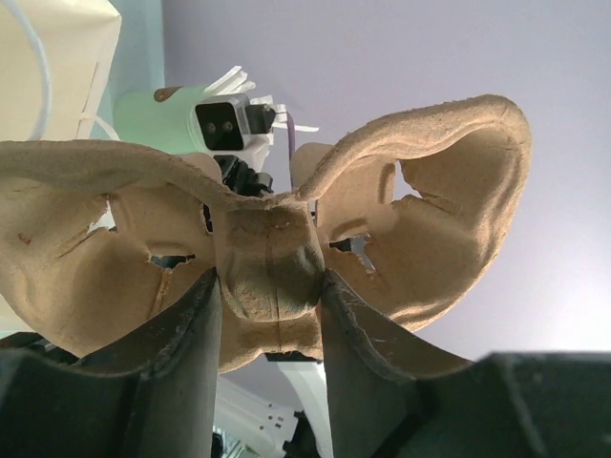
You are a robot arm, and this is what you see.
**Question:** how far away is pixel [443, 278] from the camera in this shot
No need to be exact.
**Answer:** 156 mm

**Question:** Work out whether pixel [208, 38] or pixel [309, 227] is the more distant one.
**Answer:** Pixel [208, 38]

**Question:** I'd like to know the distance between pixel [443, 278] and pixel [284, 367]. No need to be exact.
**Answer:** 307 mm

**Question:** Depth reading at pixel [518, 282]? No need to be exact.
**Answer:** 712 mm

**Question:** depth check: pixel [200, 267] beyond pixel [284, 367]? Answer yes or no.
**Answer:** No

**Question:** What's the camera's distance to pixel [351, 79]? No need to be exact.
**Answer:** 732 mm

